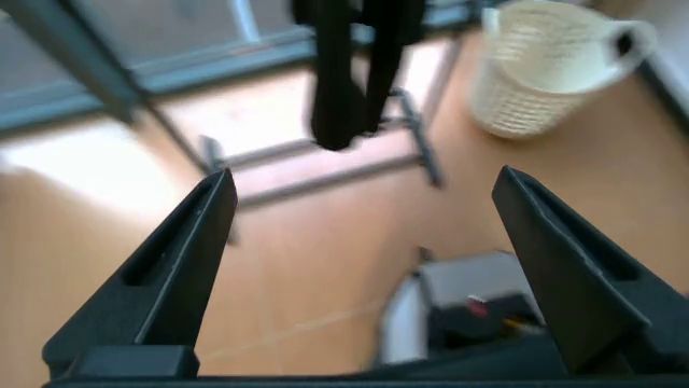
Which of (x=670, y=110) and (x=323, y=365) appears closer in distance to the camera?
(x=323, y=365)

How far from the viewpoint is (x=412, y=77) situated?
4.644 feet

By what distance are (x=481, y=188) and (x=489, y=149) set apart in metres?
0.163

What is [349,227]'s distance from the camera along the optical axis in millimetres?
1198

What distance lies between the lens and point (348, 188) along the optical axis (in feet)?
4.096

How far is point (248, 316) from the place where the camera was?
1.101 meters

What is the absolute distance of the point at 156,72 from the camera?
1392 millimetres

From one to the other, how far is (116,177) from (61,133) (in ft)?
1.091

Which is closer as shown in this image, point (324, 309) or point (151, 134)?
point (324, 309)

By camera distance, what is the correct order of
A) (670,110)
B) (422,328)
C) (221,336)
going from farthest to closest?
(670,110), (221,336), (422,328)

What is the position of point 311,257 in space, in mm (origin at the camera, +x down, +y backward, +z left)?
(209, -1164, 99)

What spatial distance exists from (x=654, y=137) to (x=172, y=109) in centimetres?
186.6

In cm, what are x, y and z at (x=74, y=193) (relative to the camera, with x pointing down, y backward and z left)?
(-0.3, -128.4, 99.3)

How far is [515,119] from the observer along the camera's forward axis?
1.164 m

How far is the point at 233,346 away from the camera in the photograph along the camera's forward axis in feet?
3.503

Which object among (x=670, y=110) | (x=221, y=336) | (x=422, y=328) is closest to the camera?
(x=422, y=328)

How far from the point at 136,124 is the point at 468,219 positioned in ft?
4.334

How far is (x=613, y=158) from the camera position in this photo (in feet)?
4.205

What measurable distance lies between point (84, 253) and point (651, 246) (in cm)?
195.5

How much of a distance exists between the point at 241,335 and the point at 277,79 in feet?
3.184

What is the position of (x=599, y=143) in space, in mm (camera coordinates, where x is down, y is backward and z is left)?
(-191, -1304, -976)

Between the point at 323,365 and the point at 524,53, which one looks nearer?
the point at 323,365

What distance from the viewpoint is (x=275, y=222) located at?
1.208m
